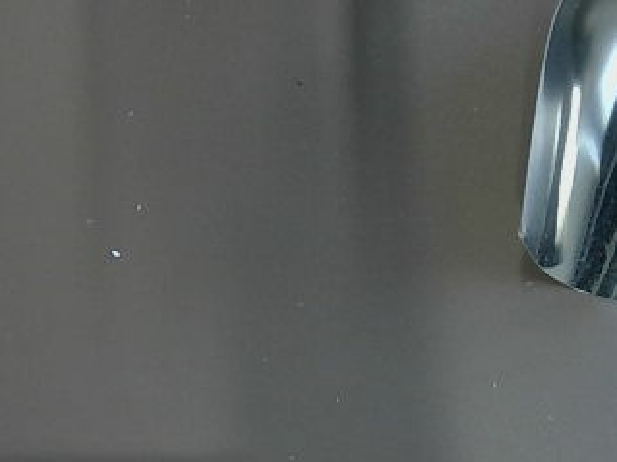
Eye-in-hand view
| viewer distance to the surface at (318, 95) | 15 inches. |
| camera depth of the surface at (587, 265) | 14 inches. |
| range the surface at (484, 140) to the surface at (167, 292) | 6 inches. |
| distance from the surface at (503, 31) to the surface at (157, 144) | 6 inches. |
| camera range to the surface at (503, 31) | 15 inches. |
| the surface at (167, 292) distance from viewpoint | 16 inches. |
| sensor-to-surface at (484, 140) distance | 15 inches. |
